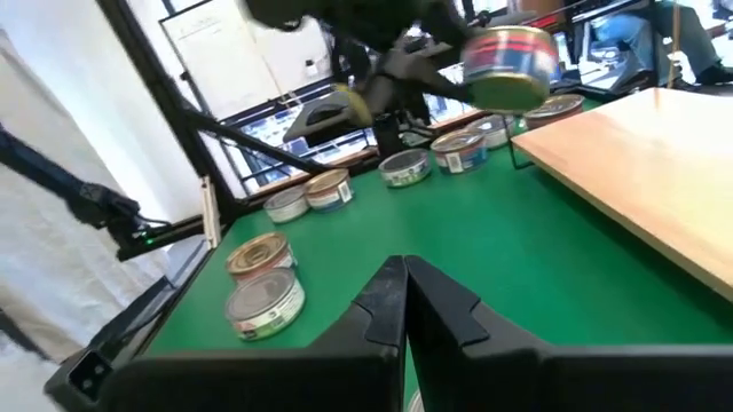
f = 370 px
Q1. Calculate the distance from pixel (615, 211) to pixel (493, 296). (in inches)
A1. 4.7

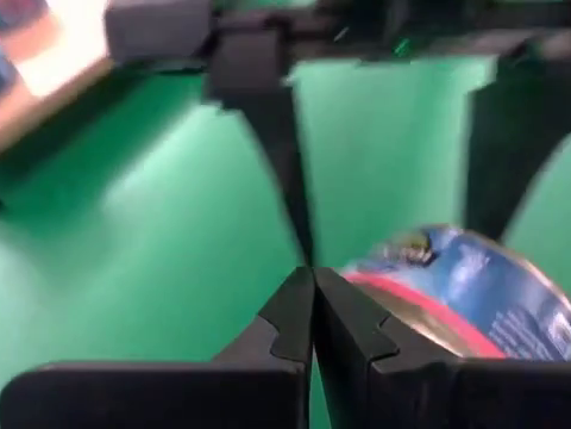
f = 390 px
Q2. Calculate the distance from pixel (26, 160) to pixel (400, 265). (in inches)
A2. 11.5

